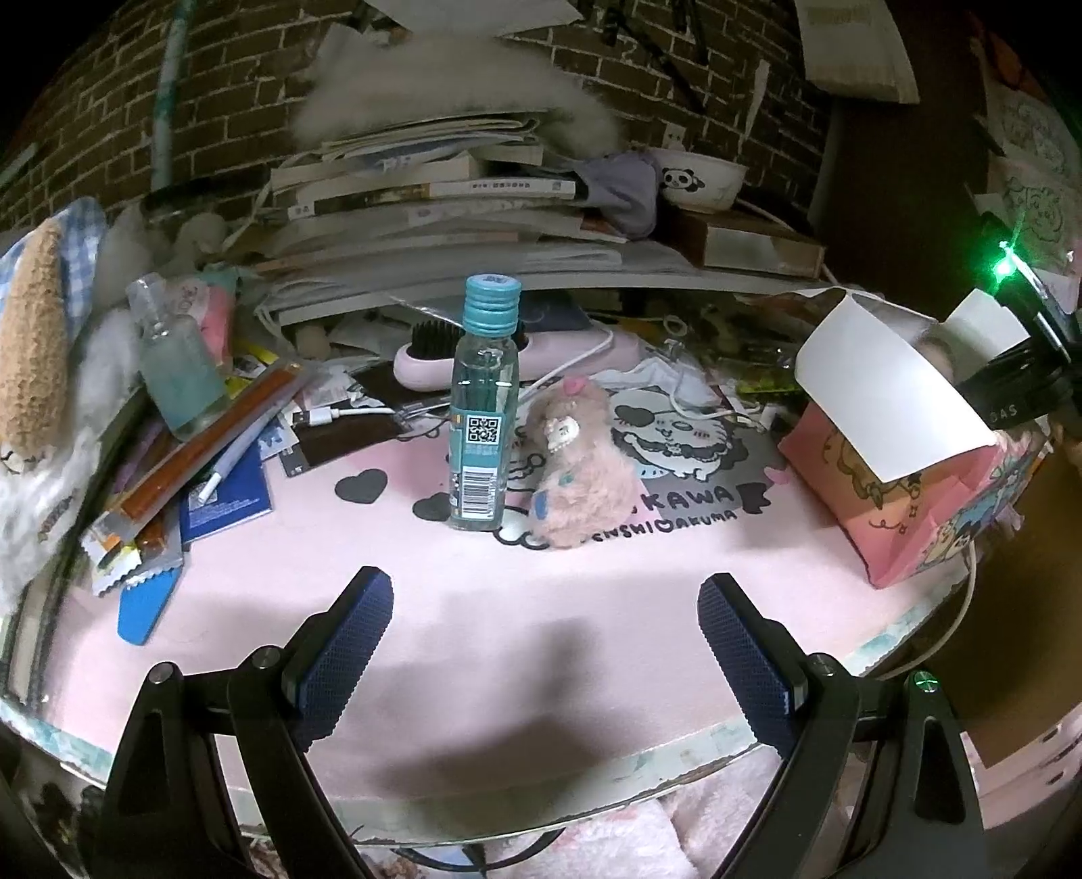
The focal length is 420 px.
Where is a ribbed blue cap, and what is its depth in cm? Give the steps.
Location: (491, 307)
Edges: (465, 303), (518, 308)
Apparent size = √((518 − 465)² + (308 − 303)²) = 53 px
Real size ≈ 1.9 cm
Distance = focal length × real size / apparent size = 420 × 1.9 / 53 = 15.1 cm
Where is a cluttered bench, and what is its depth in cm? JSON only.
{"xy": [609, 650], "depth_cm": 16.1}
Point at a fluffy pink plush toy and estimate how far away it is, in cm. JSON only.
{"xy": [575, 467], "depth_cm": 18.9}
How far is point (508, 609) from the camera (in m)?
0.170
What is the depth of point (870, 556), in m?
0.208
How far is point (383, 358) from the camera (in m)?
0.303
